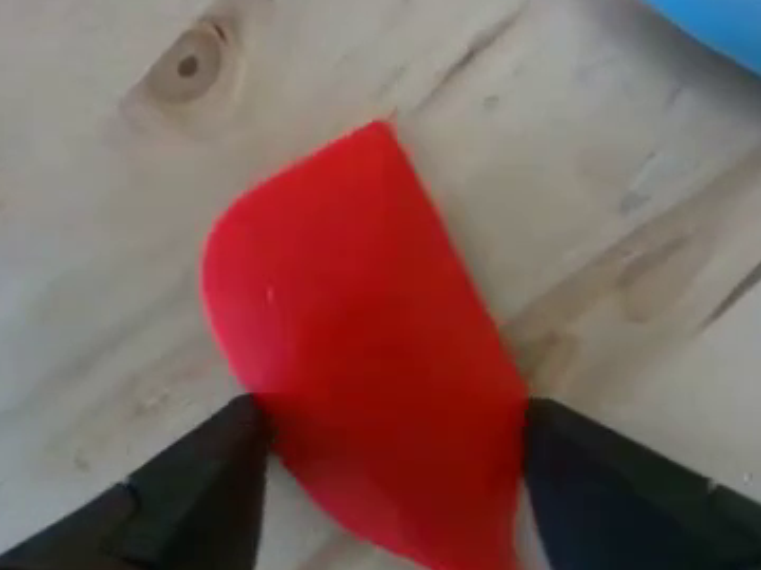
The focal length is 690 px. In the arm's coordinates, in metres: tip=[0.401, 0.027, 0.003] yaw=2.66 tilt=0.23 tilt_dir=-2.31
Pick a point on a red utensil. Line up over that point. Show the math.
Red utensil: at (356, 330)
Spot straight below the gripper: (399, 425)
Offset right in the picture ≈ -0.008 m
Offset up in the picture ≈ 0.018 m
Picture right, in the arm's axes = (cos(yaw), sin(yaw)) = (cos(2.66), sin(2.66)) = (-0.886, 0.463)
Picture up, in the arm's axes = (-sin(yaw), cos(yaw)) = (-0.463, -0.886)
Move = offset right × picture right + offset up × picture up = -0.008 × (-0.886, 0.463) + 0.018 × (-0.463, -0.886) = (-0.001, -0.020) m
New position = tip + move = (0.401, 0.027) + (-0.001, -0.020) = (0.400, 0.007) m
Distance to move = √((-0.001)² + (-0.020)²) = 0.02002 m
Lined up before moving (within 0.02 m)? 0.02002 ≥ 0.02, so no
